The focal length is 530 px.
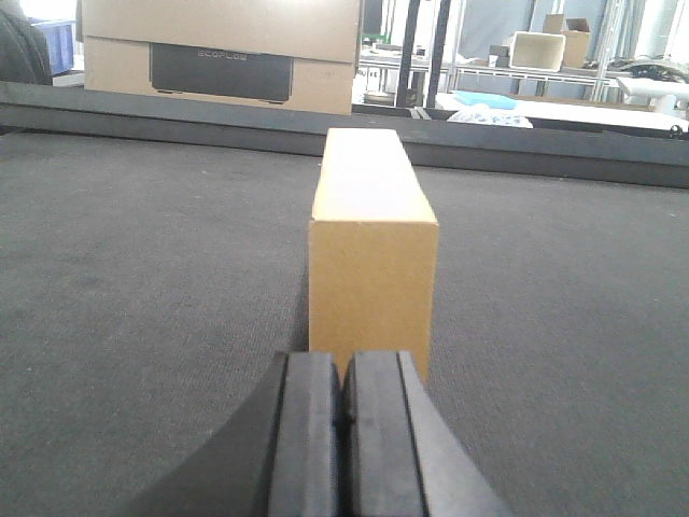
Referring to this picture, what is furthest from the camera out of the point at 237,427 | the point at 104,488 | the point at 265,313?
the point at 265,313

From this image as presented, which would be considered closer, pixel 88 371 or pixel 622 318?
pixel 88 371

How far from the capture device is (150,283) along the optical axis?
475mm

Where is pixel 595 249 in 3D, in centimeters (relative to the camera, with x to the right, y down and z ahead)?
(31.5, 1.8, 64.7)

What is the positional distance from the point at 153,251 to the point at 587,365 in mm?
403

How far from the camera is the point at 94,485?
0.268m

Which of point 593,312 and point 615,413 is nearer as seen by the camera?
point 615,413

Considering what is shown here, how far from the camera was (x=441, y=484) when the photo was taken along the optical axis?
82mm

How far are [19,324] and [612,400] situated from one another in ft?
1.399

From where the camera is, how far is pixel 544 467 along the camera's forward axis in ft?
1.002

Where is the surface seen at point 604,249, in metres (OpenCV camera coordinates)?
(0.326, 0.018, 0.650)

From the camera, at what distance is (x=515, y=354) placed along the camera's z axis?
41.3 centimetres

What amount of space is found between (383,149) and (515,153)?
664 millimetres

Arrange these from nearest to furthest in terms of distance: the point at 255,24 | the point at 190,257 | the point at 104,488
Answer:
the point at 104,488, the point at 190,257, the point at 255,24

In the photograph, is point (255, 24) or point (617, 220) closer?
point (617, 220)

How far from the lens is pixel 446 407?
34.9 centimetres

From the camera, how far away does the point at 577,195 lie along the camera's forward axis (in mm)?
864

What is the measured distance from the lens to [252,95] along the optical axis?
3.173 feet

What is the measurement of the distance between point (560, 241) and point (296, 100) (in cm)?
52.6

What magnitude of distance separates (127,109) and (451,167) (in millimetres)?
585

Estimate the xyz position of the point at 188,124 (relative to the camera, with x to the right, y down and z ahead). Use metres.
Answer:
(-0.257, -0.195, 0.954)

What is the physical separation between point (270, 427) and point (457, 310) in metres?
0.397

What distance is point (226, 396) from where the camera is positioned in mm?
339
